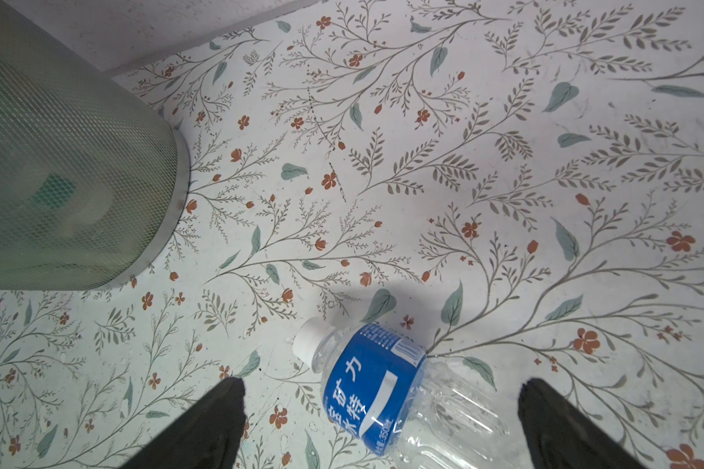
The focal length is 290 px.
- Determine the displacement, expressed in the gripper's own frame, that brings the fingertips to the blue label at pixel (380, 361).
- Left: 3mm, down: 59mm, forward: 64mm
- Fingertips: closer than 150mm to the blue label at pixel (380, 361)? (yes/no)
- Yes
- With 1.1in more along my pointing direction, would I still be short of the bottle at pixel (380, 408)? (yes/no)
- Yes
